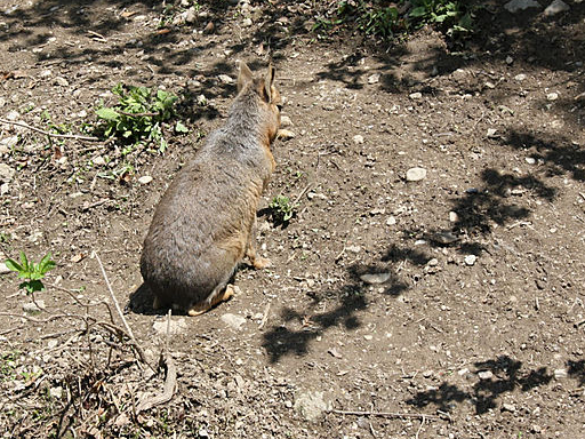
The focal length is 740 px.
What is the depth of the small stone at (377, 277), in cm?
480.5
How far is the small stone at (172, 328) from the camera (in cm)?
478.5
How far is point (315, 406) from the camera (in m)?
4.199
